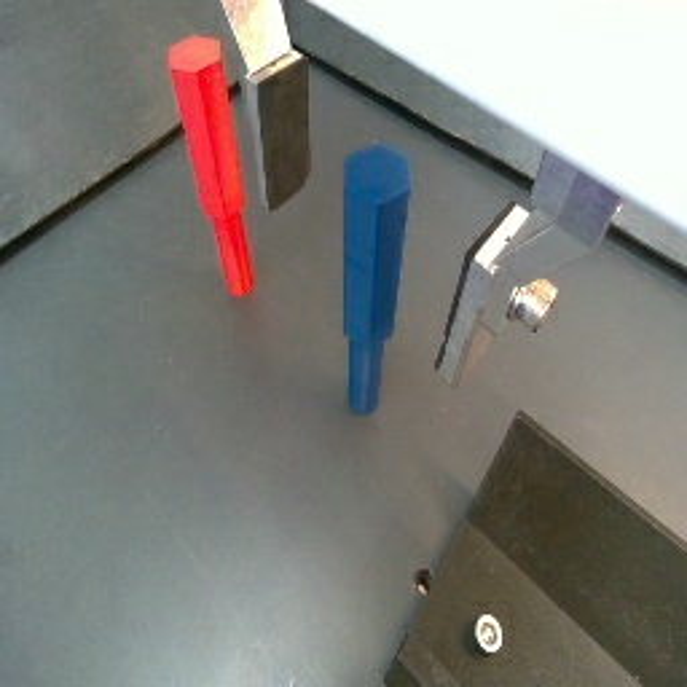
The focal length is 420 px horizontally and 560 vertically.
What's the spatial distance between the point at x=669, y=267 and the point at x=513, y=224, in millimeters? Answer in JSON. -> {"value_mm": 206}
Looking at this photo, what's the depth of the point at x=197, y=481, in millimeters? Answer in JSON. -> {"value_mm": 190}
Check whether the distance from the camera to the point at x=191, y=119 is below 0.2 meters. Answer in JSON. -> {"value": true}
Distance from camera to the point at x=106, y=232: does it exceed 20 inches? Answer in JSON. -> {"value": false}
